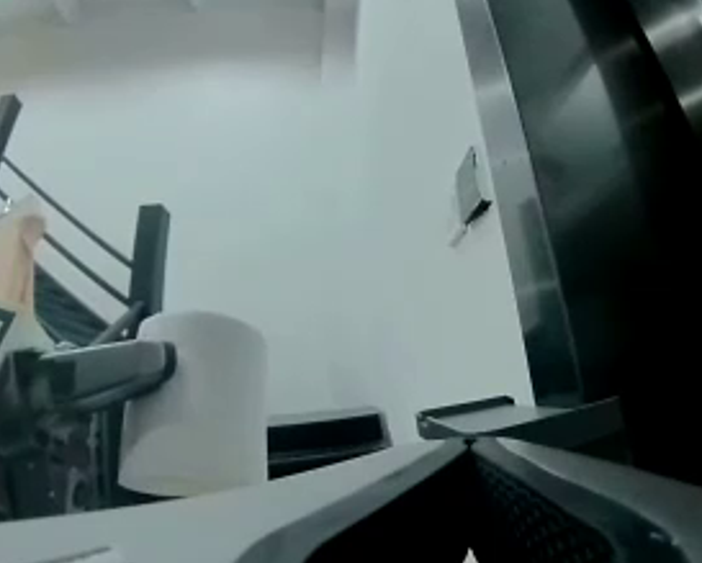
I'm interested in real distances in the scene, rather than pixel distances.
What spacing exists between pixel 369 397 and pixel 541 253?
2.533 meters

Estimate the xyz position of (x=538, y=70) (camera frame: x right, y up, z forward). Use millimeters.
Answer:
(166, 198, 300)

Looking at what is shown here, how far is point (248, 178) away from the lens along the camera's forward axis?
3.831 meters

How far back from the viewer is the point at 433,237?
2.613 feet

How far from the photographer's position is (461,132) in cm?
56.5

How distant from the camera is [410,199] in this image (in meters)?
1.018

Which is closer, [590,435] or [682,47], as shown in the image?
[590,435]

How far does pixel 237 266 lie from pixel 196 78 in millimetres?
2299

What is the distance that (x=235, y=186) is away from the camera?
3.814m

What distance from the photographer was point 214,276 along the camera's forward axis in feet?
11.839

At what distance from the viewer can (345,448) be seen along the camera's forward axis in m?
2.151

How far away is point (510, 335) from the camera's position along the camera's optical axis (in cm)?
44.4

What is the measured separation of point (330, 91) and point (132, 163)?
7.234ft

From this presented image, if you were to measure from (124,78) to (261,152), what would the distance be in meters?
2.080

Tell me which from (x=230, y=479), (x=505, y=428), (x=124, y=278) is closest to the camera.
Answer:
(x=505, y=428)

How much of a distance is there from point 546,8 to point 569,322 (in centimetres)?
34.7

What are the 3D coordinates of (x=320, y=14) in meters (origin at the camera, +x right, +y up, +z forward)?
(-0.559, 3.352, 4.426)

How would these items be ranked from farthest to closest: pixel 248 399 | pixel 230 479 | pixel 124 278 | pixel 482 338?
pixel 124 278
pixel 482 338
pixel 248 399
pixel 230 479

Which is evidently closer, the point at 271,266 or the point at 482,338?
the point at 482,338

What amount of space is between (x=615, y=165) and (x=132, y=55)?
559.0cm

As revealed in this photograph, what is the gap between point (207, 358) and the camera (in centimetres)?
23.6

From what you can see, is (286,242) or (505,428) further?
(286,242)

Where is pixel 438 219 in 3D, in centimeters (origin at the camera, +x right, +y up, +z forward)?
(16.8, 12.1, 74.3)
